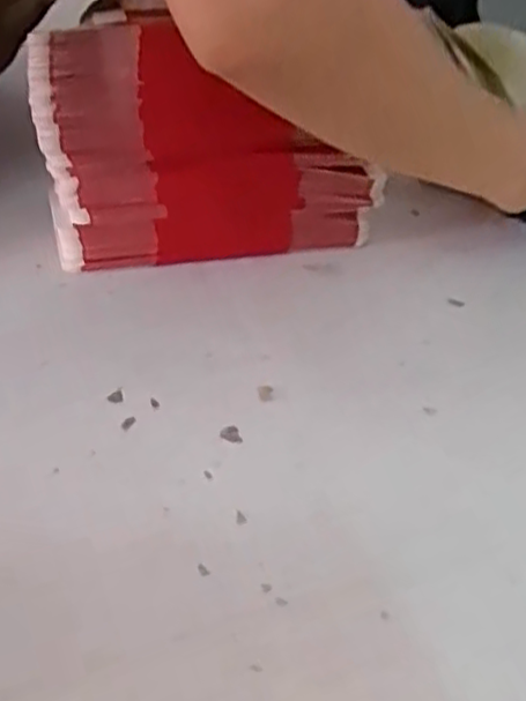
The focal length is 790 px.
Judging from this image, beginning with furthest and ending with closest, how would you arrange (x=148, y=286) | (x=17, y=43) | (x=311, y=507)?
(x=17, y=43) > (x=148, y=286) > (x=311, y=507)

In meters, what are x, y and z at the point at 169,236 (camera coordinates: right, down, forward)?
(-0.066, -0.079, 0.553)

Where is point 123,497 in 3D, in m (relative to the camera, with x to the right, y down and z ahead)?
(-0.071, 0.075, 0.393)

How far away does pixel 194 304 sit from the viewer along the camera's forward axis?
53.4 cm

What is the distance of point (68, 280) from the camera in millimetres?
537

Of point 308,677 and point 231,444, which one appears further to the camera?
point 231,444

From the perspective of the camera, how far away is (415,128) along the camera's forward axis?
0.448 meters

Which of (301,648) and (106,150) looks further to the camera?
(106,150)

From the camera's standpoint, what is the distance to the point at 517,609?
368 mm

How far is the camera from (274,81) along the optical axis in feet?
1.261

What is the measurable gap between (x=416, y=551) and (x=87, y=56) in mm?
322

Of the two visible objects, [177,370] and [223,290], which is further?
[223,290]

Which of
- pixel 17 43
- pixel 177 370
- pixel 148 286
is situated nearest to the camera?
pixel 177 370

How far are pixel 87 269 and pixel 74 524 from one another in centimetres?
22.3

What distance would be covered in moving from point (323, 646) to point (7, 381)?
0.239m

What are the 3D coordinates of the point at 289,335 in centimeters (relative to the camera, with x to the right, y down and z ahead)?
(1.7, -0.9, 51.3)

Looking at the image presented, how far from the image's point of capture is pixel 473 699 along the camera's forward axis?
1.081ft

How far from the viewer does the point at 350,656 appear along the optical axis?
343 mm

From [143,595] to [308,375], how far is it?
18.3 centimetres

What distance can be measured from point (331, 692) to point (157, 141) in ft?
1.132

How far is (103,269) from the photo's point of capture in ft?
1.794

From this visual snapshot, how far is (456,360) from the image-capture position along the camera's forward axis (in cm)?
50.8

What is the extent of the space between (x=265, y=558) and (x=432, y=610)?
0.263 ft
